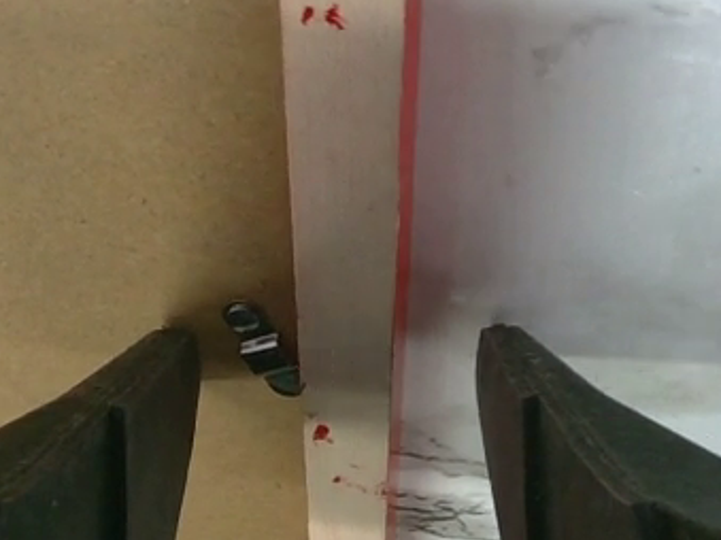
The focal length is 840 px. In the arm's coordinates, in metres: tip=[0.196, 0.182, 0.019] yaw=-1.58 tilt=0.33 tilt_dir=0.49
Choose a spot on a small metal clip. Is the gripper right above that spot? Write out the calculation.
Small metal clip: at (269, 360)
Spot straight below the gripper: (337, 348)
Error right in the picture ≈ -0.013 m
Error up in the picture ≈ -0.004 m
Picture right, in the arm's axes = (cos(yaw), sin(yaw)) = (cos(-1.58), sin(-1.58)) = (-0.009, -1.000)
Picture up, in the arm's axes = (-sin(yaw), cos(yaw)) = (1.000, -0.009)
Move = error right × picture right + error up × picture up = -0.013 × (-0.009, -1.000) + (-0.004) × (1.000, -0.009) = (-0.004, 0.013) m
Goal = tip + move = (0.196, 0.182) + (-0.004, 0.013) = (0.192, 0.195) m
Distance to move = √((-0.004)² + 0.013²) = 0.014 m
Lined up (within 0.02 m)? 0.014 < 0.02, so yes
